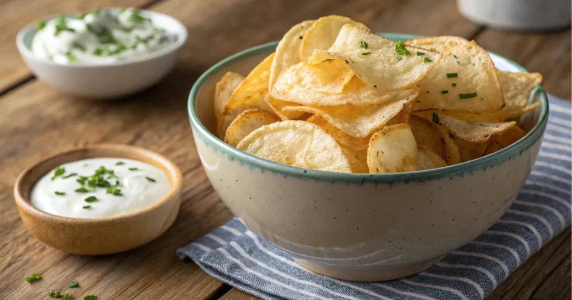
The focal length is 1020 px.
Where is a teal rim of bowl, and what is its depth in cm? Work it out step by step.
Pixel: (359, 176)
Edge pixels: (190, 124), (539, 139)
Size in pixels = √((539 - 190)² + (139 - 124)²) = 349 px
Actual size ≈ 17.9 cm
Depth = focal length × actual size / size in pixels = 1020 × 17.9 / 349 = 52.3 cm
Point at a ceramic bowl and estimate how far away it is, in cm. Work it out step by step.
Pixel: (362, 200)
Edge pixels: (208, 177), (505, 209)
Size in pixels = √((505 - 208)² + (209 - 177)²) = 299 px
Actual size ≈ 15.6 cm
Depth = focal length × actual size / size in pixels = 1020 × 15.6 / 299 = 53.2 cm
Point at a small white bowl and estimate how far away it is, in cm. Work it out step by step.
Pixel: (106, 73)
Edge pixels: (33, 72), (176, 59)
Size in pixels = √((176 - 33)² + (72 - 59)²) = 144 px
Actual size ≈ 11.4 cm
Depth = focal length × actual size / size in pixels = 1020 × 11.4 / 144 = 80.8 cm
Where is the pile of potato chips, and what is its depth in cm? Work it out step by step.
Pixel: (372, 100)
Edge pixels: (214, 100), (537, 105)
Size in pixels = √((537 - 214)² + (105 - 100)²) = 323 px
Actual size ≈ 17.8 cm
Depth = focal length × actual size / size in pixels = 1020 × 17.8 / 323 = 56.2 cm
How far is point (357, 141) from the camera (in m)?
0.551
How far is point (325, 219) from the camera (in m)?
0.525
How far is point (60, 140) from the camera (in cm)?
76.7
